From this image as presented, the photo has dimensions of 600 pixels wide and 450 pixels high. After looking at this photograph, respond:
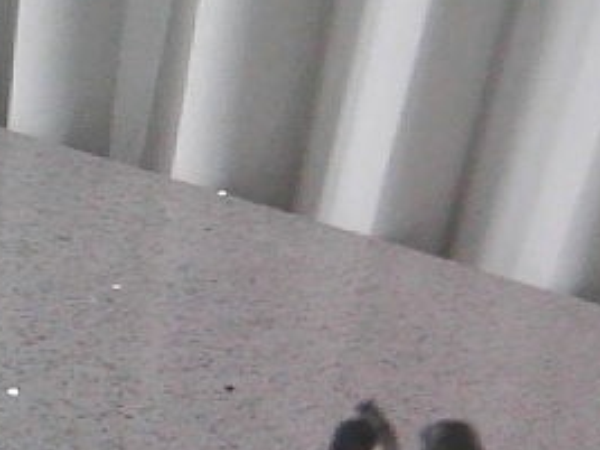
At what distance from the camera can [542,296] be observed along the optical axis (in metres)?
0.713

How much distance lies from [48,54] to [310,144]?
186 mm

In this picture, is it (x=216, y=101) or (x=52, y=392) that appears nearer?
(x=52, y=392)

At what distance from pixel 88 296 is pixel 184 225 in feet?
0.362

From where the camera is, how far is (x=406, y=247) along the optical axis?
741 millimetres

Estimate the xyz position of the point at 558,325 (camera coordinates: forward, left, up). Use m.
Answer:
(0.684, -0.164, -0.064)

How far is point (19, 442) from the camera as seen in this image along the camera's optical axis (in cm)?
50.4

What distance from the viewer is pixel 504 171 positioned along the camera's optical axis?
2.388 ft

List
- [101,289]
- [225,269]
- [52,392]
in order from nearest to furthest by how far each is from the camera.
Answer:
1. [52,392]
2. [101,289]
3. [225,269]

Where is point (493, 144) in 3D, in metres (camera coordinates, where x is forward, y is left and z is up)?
(0.726, -0.130, 0.054)

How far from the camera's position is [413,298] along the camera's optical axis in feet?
2.231

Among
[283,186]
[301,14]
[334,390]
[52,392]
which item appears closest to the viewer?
[52,392]

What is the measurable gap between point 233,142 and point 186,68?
0.192 ft

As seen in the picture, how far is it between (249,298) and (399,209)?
0.477ft

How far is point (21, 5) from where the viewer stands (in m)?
0.756

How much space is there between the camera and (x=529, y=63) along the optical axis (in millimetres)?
698

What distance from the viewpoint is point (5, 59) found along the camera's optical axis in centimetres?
80.5

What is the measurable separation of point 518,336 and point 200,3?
296 millimetres

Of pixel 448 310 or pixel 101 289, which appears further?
pixel 448 310

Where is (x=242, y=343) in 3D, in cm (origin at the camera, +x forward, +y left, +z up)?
(60.3, 3.1, -6.4)

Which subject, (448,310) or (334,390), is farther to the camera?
(448,310)

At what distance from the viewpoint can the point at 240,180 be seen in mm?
766

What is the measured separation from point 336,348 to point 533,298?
0.534 ft
